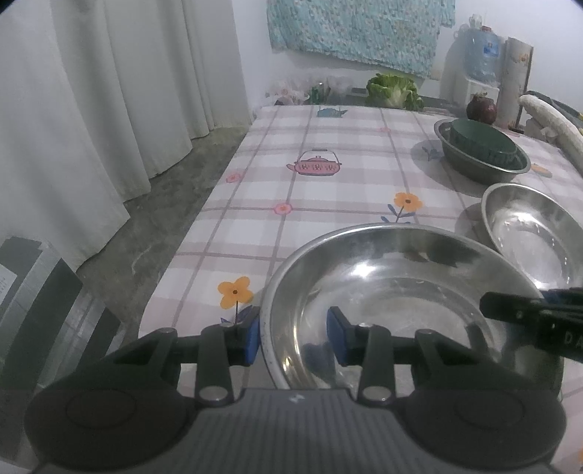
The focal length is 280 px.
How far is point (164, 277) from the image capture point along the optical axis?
260 millimetres

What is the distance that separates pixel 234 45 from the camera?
4.438 ft

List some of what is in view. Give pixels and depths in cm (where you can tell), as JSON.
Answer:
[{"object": "dark green bowl", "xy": [482, 144]}, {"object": "steel bowl", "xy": [390, 292], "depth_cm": 19.6}, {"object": "cabbage", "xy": [393, 90], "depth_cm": 64.3}, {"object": "red onion", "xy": [482, 108], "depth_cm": 57.8}, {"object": "box", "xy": [30, 292]}, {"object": "plaid cloth", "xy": [330, 181], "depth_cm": 35.3}]

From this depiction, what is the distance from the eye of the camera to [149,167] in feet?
4.317

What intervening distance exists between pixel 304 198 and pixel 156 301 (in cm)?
20.3

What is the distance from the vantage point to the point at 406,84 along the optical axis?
2.103 feet

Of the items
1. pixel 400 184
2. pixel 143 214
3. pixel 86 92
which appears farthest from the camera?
pixel 143 214

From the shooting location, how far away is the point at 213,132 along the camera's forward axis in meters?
1.727

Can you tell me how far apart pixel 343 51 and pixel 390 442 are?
2.237m

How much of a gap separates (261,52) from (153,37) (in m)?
0.863

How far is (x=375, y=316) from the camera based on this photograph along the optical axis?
0.599 ft

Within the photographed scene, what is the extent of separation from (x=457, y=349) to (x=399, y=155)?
14.84 inches

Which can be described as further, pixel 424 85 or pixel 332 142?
pixel 424 85

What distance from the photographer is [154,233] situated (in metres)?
1.070

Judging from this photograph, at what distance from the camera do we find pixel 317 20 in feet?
5.144

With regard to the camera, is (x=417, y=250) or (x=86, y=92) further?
(x=86, y=92)

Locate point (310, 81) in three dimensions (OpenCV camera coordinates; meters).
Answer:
(0.143, -1.241, 1.946)

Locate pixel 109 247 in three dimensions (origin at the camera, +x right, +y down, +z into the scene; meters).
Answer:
(-0.804, 0.039, 1.031)
